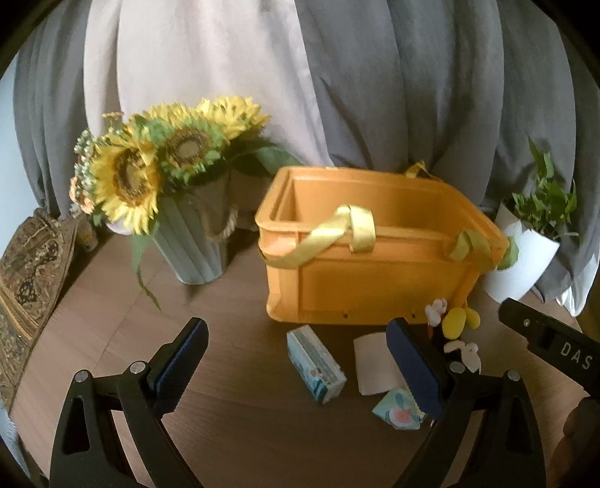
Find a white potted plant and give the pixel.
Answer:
[525,248]

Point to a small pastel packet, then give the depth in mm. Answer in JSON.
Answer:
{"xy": [399, 409], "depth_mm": 159}

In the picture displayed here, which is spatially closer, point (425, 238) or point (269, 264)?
point (425, 238)

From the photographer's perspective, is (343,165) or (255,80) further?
(343,165)

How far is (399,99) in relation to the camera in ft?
0.862

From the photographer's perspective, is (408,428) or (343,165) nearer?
(408,428)

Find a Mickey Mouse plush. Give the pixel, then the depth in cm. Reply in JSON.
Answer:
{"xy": [456, 327], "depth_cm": 20.2}

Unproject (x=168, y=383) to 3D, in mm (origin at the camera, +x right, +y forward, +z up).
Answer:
(-46, 64, -46)

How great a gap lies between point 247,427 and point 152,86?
20.04 inches

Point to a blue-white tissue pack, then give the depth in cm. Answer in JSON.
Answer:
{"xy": [317, 362], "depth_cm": 19.4}

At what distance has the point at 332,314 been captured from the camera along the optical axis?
10.99 inches

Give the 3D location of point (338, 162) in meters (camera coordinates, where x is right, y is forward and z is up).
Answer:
(0.082, 0.431, 0.185)

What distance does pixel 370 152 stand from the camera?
13.71 inches

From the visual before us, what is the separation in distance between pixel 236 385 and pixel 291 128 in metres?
0.367

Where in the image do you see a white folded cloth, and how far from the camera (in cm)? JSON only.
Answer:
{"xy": [375, 362], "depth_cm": 22.9}

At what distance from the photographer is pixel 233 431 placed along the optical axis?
17.6cm

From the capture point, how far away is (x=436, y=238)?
0.622ft

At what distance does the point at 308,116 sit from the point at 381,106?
12.6 centimetres

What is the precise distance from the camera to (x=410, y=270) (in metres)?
0.225

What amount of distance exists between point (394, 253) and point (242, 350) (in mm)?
203

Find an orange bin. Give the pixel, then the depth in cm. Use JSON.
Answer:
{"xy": [375, 285], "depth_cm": 24.6}

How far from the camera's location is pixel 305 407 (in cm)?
20.1

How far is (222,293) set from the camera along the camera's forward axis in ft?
1.085
